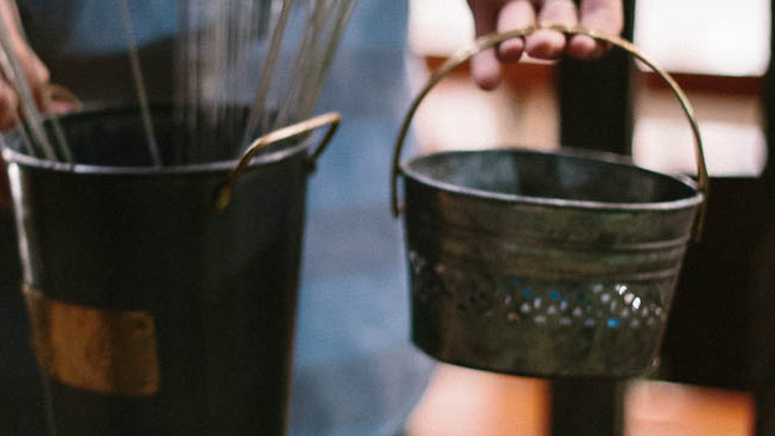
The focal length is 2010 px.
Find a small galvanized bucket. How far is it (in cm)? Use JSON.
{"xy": [542, 250], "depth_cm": 99.2}
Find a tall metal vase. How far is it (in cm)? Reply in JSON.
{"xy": [167, 417], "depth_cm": 102.4}
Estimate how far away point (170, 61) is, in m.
1.254
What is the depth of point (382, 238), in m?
1.332
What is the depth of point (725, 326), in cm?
144.2
